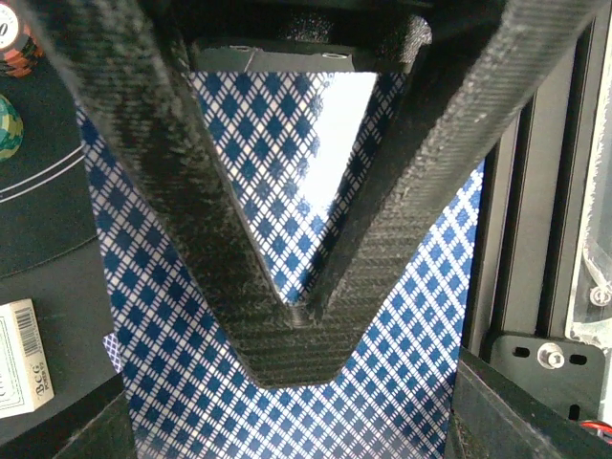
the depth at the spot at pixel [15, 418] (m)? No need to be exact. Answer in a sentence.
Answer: The spot at pixel [15, 418] lies at roughly 0.23 m from the camera.
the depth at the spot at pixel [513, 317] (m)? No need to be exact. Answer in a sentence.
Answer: The spot at pixel [513, 317] lies at roughly 0.23 m from the camera.
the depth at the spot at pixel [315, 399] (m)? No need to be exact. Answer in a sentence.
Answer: The spot at pixel [315, 399] lies at roughly 0.07 m from the camera.
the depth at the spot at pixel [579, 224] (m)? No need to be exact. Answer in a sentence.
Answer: The spot at pixel [579, 224] lies at roughly 0.23 m from the camera.
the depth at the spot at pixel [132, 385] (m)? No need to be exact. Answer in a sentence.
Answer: The spot at pixel [132, 385] lies at roughly 0.07 m from the camera.
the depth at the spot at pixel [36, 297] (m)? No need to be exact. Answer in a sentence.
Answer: The spot at pixel [36, 297] lies at roughly 0.23 m from the camera.
